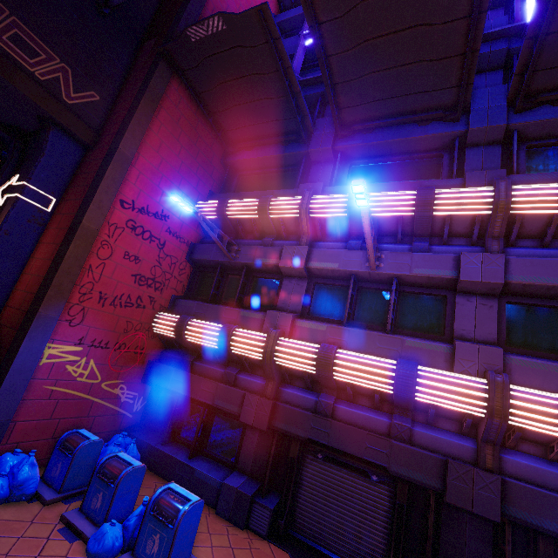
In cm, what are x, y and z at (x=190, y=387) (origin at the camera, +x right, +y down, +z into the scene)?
(-285, 350, 899)

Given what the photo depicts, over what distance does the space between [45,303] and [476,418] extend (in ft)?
33.6

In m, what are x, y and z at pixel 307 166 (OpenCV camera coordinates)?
(1.11, -4.43, 10.94)

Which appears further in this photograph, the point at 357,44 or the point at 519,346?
the point at 357,44

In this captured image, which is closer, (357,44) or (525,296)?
(525,296)

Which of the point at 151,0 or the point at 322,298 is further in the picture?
the point at 151,0

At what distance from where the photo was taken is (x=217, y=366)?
928 cm

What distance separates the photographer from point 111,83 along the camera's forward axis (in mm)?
9891

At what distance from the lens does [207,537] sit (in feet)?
20.5

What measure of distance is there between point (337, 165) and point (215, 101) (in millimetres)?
5257

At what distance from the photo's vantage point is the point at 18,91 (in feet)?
25.0

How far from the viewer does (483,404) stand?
18.1ft

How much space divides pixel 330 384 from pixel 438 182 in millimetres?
6467

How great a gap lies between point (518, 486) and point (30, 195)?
13.8 metres

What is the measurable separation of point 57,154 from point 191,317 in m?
6.61

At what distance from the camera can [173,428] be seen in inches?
360

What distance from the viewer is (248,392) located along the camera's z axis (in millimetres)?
8078

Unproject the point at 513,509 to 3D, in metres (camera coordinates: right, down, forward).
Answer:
(4.38, 4.31, 5.22)

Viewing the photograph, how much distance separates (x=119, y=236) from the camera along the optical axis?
8.61 metres

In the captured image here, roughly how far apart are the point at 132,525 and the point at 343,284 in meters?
7.43

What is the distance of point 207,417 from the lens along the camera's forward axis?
888 cm

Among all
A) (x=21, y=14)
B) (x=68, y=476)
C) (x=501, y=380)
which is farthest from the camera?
(x=21, y=14)

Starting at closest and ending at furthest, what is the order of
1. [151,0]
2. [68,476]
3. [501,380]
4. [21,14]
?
[501,380] → [68,476] → [21,14] → [151,0]
